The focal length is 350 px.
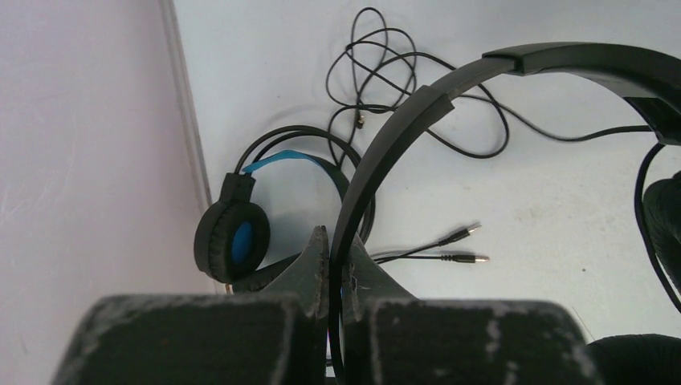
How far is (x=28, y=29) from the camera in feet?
1.291

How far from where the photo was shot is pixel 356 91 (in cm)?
39.6

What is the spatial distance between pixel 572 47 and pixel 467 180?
10.99 inches

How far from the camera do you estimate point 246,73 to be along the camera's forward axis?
1.497ft

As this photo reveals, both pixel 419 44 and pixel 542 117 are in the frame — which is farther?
pixel 419 44

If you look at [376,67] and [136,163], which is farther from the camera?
[136,163]

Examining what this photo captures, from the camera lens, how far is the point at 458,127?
0.356m

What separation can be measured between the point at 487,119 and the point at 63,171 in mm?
475

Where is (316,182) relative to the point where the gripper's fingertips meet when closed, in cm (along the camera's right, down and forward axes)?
(-3.1, -3.1, 27.5)

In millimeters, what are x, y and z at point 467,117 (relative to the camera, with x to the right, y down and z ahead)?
(127, -77, 351)

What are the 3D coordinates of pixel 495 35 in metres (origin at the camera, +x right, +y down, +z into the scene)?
(0.149, -0.155, 0.336)

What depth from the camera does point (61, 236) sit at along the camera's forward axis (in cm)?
38.4

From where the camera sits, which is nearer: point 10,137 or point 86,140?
point 10,137

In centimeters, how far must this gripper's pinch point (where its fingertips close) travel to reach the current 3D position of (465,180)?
24.6

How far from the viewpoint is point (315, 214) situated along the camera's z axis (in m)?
0.428

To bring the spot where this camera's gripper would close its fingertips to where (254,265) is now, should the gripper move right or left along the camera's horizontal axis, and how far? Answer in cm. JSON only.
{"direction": "left", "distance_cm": 10.6}

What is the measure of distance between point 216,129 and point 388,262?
29.8cm

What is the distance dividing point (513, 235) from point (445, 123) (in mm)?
132

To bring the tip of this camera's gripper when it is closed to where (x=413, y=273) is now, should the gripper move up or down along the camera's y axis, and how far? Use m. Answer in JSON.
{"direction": "down", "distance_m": 0.071}

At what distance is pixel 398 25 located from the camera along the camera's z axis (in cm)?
37.3

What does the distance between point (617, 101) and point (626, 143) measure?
0.038 metres

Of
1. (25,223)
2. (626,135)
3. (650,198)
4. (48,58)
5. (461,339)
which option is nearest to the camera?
(461,339)

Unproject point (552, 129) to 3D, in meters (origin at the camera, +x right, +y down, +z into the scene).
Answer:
(0.198, -0.060, 0.322)

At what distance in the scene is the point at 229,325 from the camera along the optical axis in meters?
0.032

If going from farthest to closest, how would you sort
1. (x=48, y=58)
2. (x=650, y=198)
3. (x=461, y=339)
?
(x=48, y=58) > (x=650, y=198) > (x=461, y=339)

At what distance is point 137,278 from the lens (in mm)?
453

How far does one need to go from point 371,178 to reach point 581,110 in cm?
31.3
